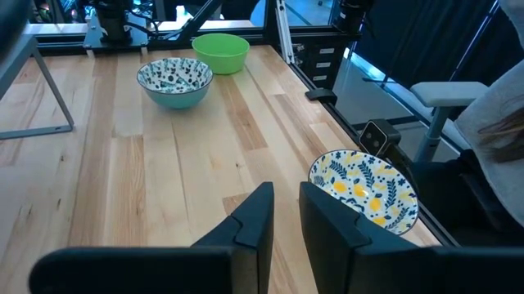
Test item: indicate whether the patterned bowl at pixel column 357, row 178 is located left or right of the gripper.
right
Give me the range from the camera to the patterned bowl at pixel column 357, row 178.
34.2 cm
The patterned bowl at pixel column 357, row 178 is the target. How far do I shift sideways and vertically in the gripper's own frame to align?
11.0 cm to the right and 9.6 cm down
